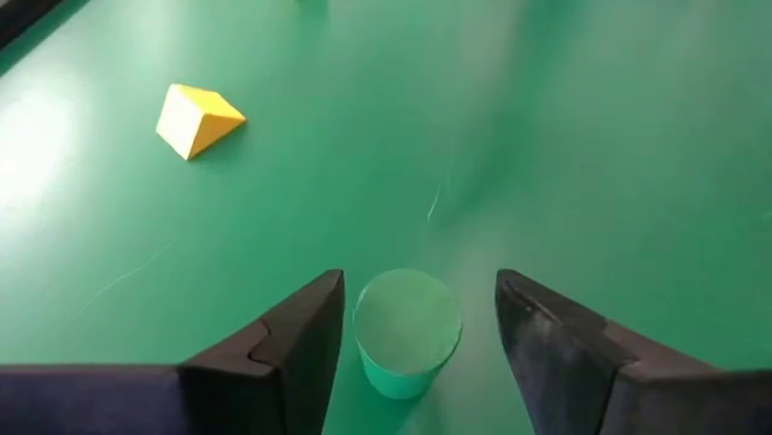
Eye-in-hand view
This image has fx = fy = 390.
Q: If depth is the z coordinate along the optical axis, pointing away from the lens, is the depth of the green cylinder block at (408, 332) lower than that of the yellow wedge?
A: Yes.
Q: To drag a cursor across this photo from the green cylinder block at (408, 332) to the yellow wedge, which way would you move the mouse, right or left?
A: Left.
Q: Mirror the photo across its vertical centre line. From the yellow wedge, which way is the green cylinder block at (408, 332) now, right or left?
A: Left.
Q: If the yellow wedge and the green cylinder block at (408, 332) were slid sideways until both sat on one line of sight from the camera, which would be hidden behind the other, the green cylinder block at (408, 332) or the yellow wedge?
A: The yellow wedge.
